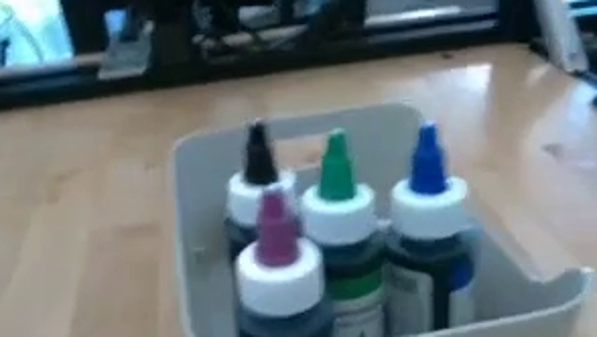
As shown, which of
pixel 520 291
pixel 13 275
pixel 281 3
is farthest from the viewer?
pixel 281 3

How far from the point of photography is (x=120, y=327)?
34.5cm

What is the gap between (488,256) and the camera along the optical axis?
0.302 m

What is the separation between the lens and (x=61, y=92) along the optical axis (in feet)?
2.245

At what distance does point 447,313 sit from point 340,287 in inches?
1.67

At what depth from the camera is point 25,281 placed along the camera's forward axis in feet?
1.281

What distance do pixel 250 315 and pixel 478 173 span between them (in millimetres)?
293

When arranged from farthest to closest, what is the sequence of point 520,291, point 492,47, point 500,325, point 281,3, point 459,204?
1. point 281,3
2. point 492,47
3. point 520,291
4. point 459,204
5. point 500,325

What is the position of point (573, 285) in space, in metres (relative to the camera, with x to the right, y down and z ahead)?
(0.099, 0.043, 0.241)

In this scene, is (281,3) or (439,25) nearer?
(439,25)

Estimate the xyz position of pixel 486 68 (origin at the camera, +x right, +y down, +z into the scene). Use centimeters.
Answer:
(18.3, -9.6, 67.9)

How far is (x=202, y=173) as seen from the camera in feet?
1.122

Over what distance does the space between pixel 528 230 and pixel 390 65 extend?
1.124 feet

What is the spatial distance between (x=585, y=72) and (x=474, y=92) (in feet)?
0.362

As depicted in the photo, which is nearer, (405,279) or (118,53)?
(405,279)

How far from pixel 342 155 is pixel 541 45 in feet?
1.715

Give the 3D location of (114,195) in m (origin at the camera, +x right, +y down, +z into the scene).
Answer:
(-0.138, 0.021, 0.485)

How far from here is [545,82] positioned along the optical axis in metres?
0.629

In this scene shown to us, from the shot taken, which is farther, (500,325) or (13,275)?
(13,275)

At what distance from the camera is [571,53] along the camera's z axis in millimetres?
657

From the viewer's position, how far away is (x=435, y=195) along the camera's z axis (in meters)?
0.253

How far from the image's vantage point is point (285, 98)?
2.130 feet

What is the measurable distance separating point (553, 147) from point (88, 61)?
49.2cm
